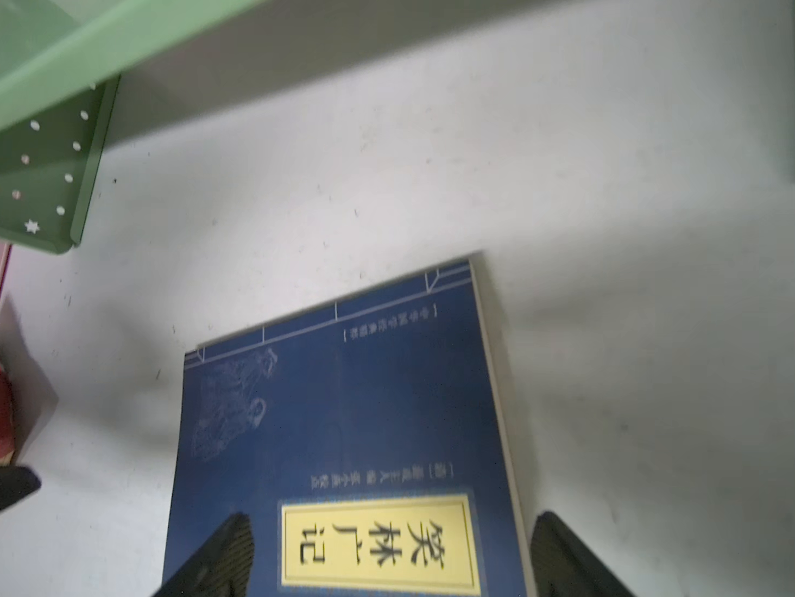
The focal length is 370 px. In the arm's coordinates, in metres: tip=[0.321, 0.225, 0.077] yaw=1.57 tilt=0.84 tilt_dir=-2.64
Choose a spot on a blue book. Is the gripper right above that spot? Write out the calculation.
Blue book: pixel (341, 433)
Where the gripper would land: (458, 496)
Gap right in the image ~ -0.054 m
Gap up in the image ~ 0.020 m
Image right, in the arm's axes = (cos(yaw), sin(yaw)) = (cos(1.57), sin(1.57)) = (0.001, 1.000)
Image up, in the arm's axes = (-sin(yaw), cos(yaw)) = (-1.000, 0.001)
Move = gap right * image right + gap up * image up = -0.054 * (0.001, 1.000) + 0.020 * (-1.000, 0.001) = (-0.020, -0.054) m
New position = tip + move = (0.321, 0.225) + (-0.020, -0.054) = (0.301, 0.171) m
Distance to move = sqrt((-0.020)**2 + (-0.054)**2) = 0.058 m
Lined up (within 0.02 m)? 0.058 >= 0.02, so no
